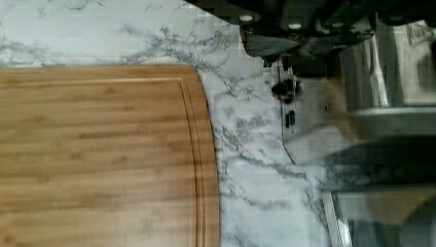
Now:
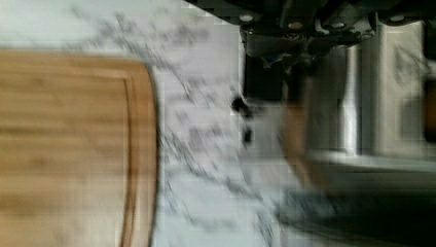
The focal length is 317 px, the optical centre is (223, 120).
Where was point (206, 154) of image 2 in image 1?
[253, 142]
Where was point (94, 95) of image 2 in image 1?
[156, 100]
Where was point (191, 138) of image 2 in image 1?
[239, 129]
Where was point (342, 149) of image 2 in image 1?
[379, 105]
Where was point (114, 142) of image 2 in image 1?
[179, 137]
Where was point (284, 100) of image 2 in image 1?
[325, 75]
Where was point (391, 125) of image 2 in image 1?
[413, 80]
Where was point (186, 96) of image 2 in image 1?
[229, 92]
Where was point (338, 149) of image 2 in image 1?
[376, 106]
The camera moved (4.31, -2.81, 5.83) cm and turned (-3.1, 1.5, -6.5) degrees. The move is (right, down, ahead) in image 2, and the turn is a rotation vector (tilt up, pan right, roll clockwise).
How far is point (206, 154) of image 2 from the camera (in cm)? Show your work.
In image 1: (253, 142)
Lens distortion: small
Without the rotation = (253, 142) rotated by (3.1, -1.5, 6.5) degrees = (243, 128)
Shift in x = 243 - 206 = 37 px
Pixels from centre = 243 - 223 = 20 px
Depth = (focal length · move right - pixels from centre · move ahead) / shift = (317 · 4.31 - 20 · 5.83) / 37 = (1366.27 - 116.6) / 37 = 1249.67 / 37 = 33.8 cm
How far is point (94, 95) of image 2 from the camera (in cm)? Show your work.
In image 1: (156, 100)
Lens distortion: small
Without the rotation = (156, 100) rotated by (3.1, -1.5, 6.5) degrees = (151, 75)
Shift in x = 151 - 94 = 57 px
Pixels from centre = 151 - 223 = -72 px
Depth = (focal length · move right - pixels from centre · move ahead) / shift = (317 · 4.31 - (-72) · 5.83) / 57 = (1366.27 - (-419.76)) / 57 = 1786.03 / 57 = 31.3 cm
